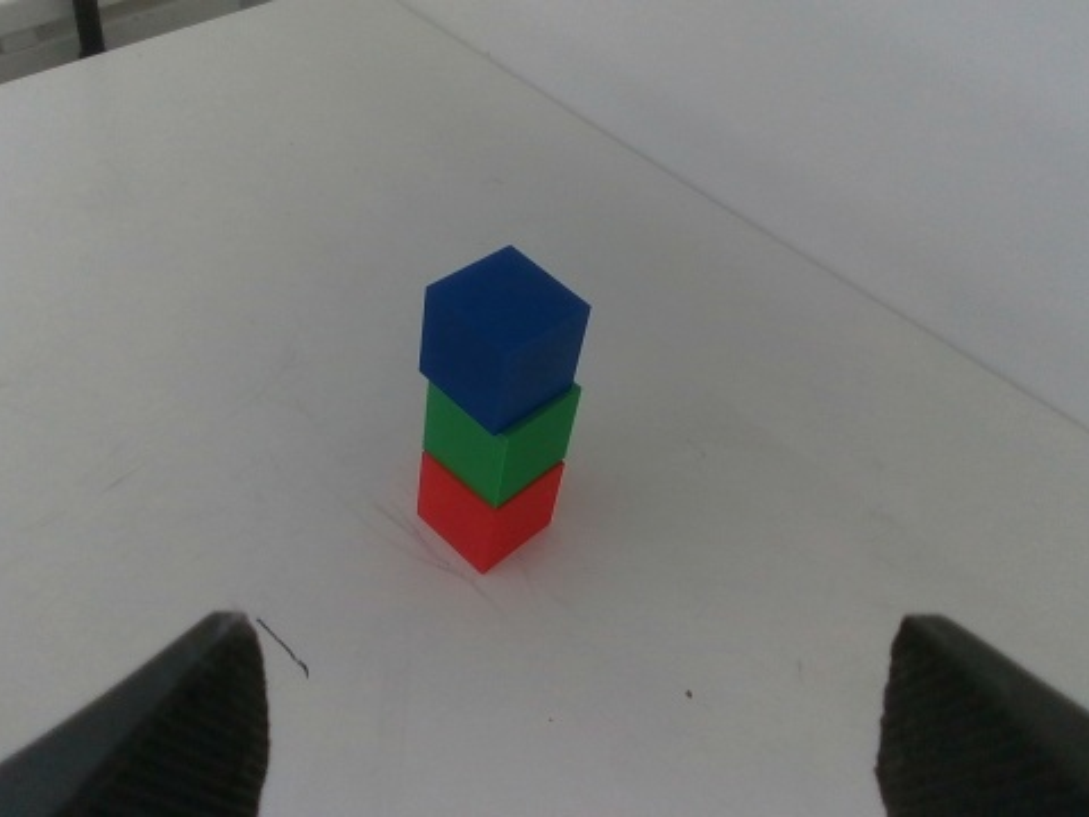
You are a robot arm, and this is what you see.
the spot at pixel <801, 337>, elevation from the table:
0.0 centimeters
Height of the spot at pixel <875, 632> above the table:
0.0 centimeters
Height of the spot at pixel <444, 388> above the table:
10.2 centimeters
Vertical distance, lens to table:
42.6 centimeters
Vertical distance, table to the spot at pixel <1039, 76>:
17.9 centimeters
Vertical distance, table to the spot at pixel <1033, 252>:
8.5 centimeters
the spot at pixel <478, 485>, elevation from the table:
5.9 centimeters
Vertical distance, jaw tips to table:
31.9 centimeters
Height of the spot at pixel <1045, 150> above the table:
14.4 centimeters
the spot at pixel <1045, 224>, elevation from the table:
10.5 centimeters
